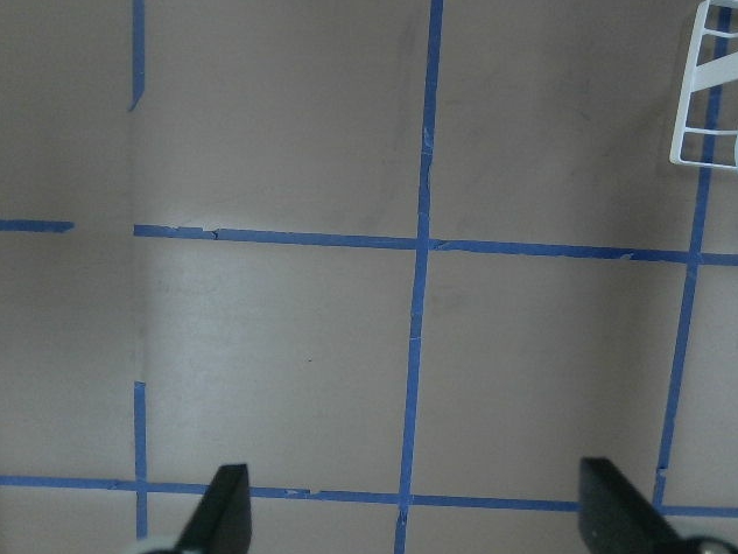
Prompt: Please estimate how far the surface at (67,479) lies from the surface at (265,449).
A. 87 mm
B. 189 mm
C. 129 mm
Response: B

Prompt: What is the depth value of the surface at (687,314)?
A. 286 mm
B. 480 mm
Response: B

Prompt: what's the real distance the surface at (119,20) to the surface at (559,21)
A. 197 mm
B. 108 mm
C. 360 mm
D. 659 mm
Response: C

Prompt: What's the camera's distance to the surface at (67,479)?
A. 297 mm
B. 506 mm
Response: B

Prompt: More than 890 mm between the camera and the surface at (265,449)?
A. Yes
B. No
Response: B

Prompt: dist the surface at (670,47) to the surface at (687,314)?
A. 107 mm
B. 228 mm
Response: B

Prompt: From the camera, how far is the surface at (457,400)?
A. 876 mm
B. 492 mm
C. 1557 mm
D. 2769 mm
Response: B

